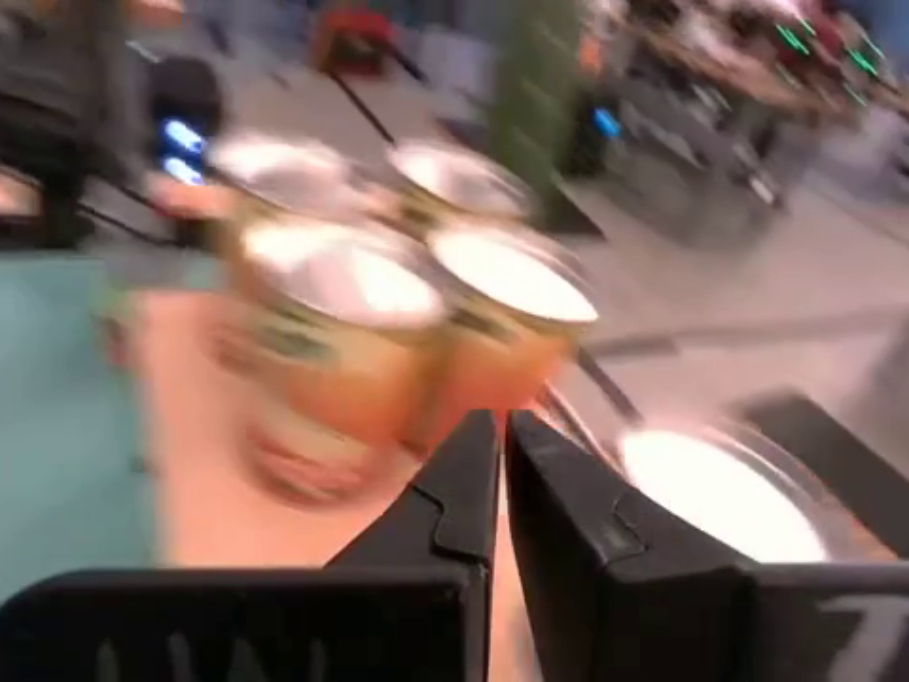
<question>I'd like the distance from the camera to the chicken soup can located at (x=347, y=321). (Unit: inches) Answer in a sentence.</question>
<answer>The chicken soup can located at (x=347, y=321) appears at a camera distance of 7.8 in.</answer>
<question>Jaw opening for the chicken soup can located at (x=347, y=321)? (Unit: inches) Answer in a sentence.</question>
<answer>The estimated width of the chicken soup can located at (x=347, y=321) is 2.7 in.</answer>
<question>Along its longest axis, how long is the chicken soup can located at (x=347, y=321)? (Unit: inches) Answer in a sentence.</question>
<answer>At full length, the chicken soup can located at (x=347, y=321) measures close to 4.3 in.</answer>
